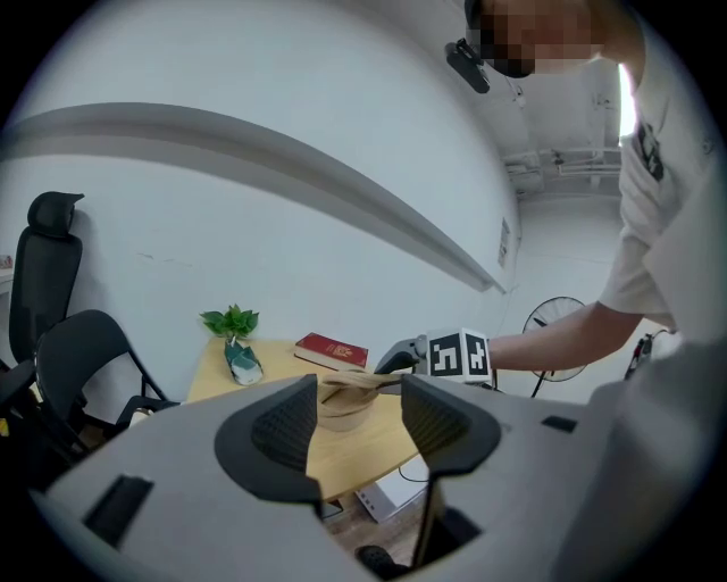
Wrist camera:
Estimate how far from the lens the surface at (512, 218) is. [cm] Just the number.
191.9

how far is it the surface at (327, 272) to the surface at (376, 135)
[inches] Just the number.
26.0

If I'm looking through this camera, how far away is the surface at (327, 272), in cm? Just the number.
76.9

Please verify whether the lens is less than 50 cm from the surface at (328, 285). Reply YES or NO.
NO.

